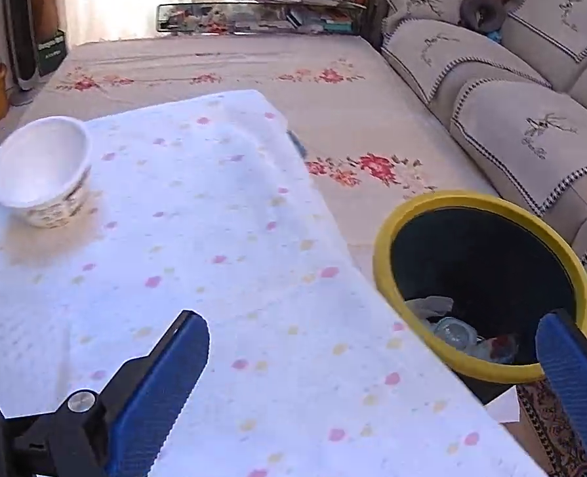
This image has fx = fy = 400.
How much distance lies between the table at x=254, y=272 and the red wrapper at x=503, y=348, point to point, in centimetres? 34.2 cm
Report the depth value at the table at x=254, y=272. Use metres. 0.274 m
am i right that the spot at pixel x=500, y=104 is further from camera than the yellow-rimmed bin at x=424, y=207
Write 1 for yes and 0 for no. 1
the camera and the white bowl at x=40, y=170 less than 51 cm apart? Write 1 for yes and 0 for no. 1
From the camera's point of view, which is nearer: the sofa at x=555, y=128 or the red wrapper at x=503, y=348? the red wrapper
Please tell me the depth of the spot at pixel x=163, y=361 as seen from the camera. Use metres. 0.093 m
